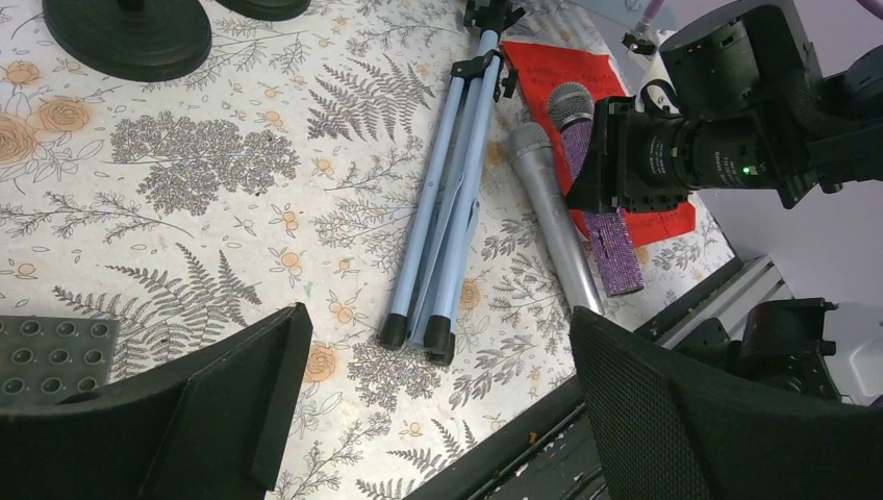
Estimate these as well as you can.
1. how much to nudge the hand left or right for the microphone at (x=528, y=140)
3.6 in to the right, roughly.
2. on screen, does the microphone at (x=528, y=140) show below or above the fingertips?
In the 2D image, the microphone at (x=528, y=140) is above the fingertips.
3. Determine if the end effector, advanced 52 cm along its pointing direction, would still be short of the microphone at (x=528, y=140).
No.
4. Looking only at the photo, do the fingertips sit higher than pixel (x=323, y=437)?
Yes.
